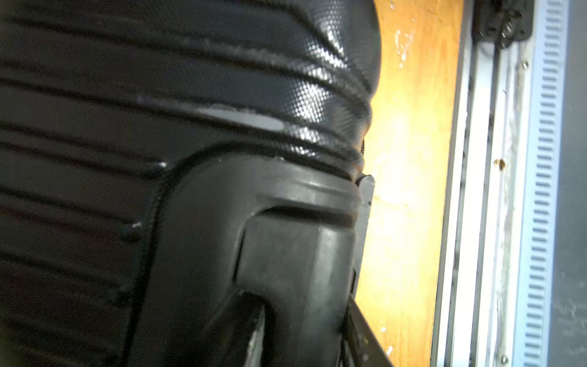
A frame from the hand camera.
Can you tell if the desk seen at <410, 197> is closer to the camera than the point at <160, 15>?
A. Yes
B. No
B.
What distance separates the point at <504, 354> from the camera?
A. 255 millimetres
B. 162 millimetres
A.
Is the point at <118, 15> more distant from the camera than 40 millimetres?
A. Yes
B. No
A.
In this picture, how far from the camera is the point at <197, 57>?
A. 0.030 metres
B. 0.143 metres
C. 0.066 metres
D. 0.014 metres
C.
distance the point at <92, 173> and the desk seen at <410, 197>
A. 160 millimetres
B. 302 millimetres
B.
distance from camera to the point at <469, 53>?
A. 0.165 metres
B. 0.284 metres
B.
